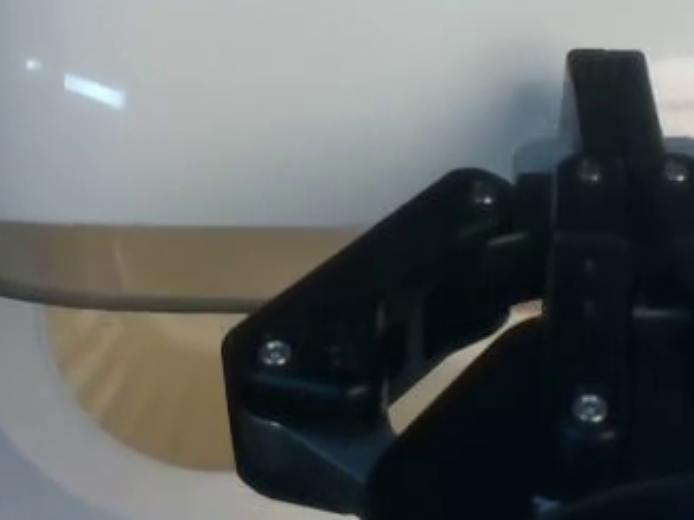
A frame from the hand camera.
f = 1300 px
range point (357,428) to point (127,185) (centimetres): 12.9
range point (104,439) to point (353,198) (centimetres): 17.8
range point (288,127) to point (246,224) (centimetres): 2.2
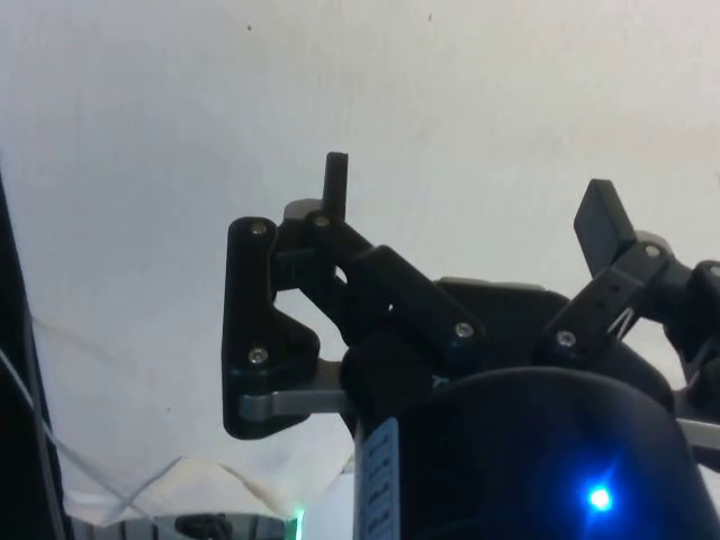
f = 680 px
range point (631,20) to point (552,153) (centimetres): 10.1
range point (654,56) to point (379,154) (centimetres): 19.4
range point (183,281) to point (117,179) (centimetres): 10.6
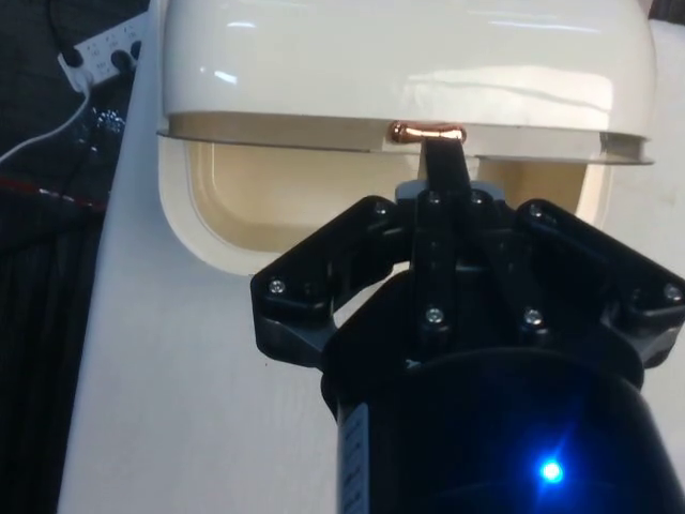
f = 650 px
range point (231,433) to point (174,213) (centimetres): 28.6
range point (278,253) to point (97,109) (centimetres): 103.3
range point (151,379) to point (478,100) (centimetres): 45.7
